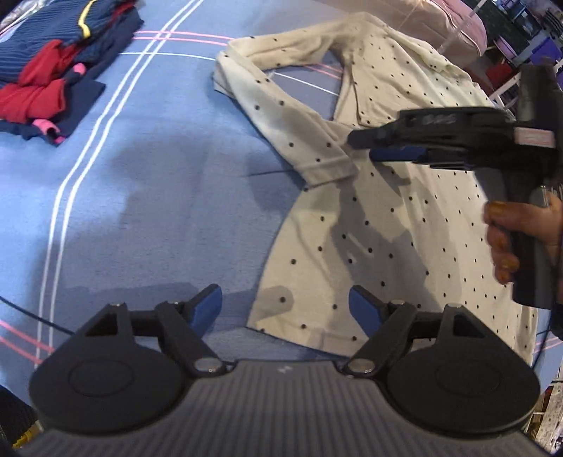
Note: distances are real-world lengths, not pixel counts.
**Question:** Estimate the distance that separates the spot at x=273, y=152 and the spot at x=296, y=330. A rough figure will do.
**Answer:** I get 0.14 m.

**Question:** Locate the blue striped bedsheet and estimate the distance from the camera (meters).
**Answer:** x=148, y=197, 0.17 m

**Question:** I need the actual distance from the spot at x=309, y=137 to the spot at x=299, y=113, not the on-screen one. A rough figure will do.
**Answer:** Close to 0.02 m.

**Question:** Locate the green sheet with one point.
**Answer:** No green sheet in view, so I can't say.

